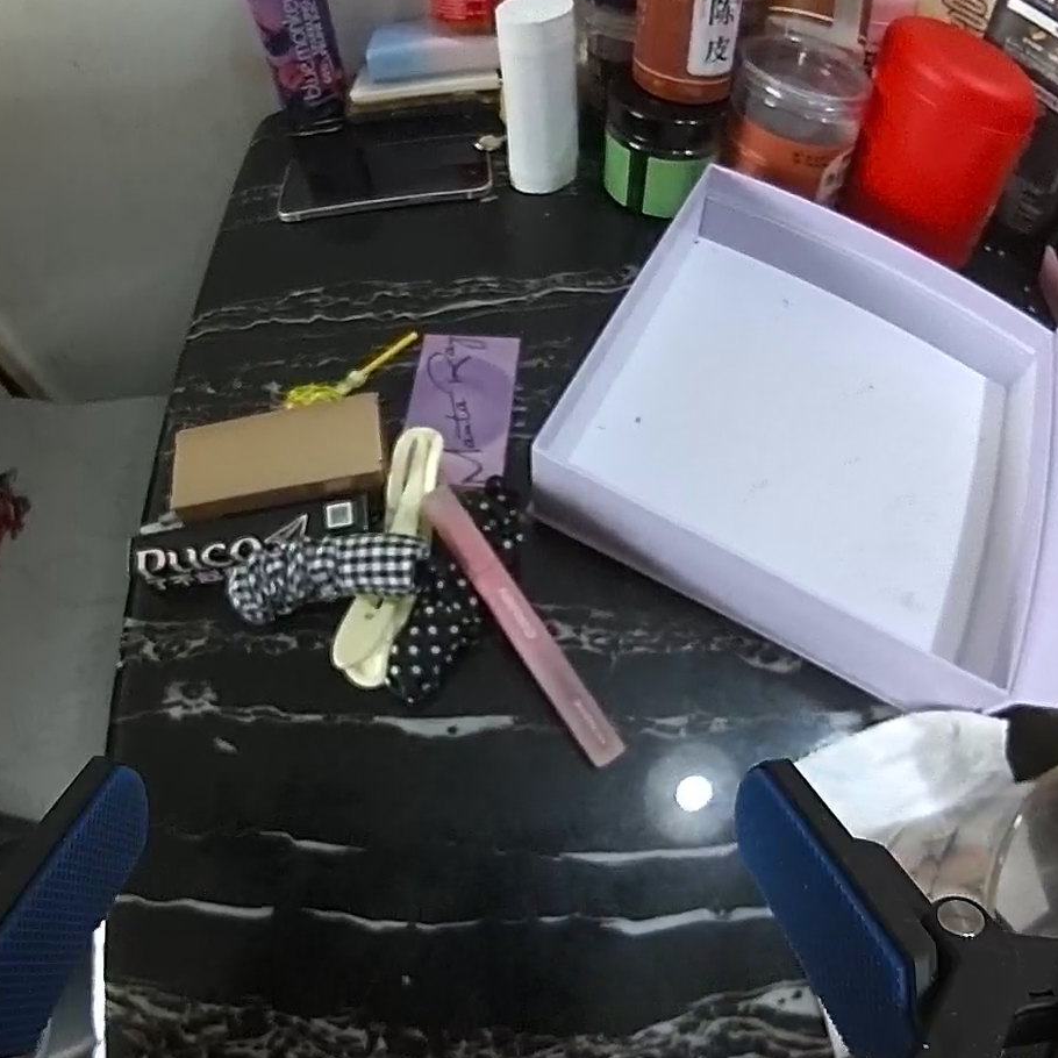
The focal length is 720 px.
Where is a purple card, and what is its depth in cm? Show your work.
Position in the image: (469, 408)
Opposite edges: (408, 403), (512, 414)
Size in pixels = √((512 − 408)² + (414 − 403)²) = 105 px
Real size ≈ 5.1 cm
Distance from the camera = focal length × real size ÷ size in pixels = 720 × 5.1 ÷ 105 = 35.0 cm
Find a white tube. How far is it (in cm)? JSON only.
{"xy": [535, 90], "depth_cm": 34.5}
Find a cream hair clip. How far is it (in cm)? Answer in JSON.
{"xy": [370, 638], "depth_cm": 28.1}
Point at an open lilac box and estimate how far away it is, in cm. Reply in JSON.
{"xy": [793, 445], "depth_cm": 32.0}
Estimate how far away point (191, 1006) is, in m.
0.250
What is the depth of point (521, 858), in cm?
26.6
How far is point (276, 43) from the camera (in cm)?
41.6
